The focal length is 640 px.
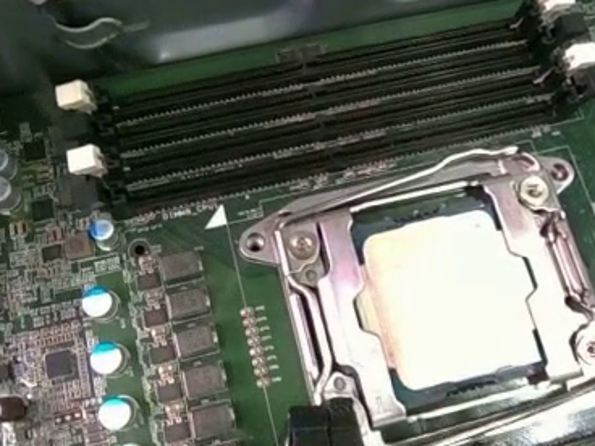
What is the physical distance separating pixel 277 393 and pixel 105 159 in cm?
7.8

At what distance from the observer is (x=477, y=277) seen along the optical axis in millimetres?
177

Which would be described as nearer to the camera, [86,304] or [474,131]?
[86,304]

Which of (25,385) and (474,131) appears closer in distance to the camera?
(25,385)

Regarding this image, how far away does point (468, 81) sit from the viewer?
0.658 feet

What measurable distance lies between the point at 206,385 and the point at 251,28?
0.107m

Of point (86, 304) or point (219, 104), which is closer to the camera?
point (86, 304)

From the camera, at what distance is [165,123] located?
18.8 centimetres

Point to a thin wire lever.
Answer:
(432, 170)

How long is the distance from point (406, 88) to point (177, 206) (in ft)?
0.258

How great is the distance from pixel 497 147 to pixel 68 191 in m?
0.128

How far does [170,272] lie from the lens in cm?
17.4

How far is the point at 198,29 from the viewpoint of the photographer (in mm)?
193

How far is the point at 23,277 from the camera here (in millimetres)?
178

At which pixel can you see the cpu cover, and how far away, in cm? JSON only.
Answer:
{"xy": [312, 278], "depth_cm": 17.9}

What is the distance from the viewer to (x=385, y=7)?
0.657ft

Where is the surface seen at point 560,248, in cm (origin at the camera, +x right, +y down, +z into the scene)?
(7.4, 0.7, 18.3)

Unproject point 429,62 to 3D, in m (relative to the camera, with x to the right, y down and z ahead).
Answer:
(0.042, -0.051, 0.201)

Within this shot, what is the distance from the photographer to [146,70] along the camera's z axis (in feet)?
0.644
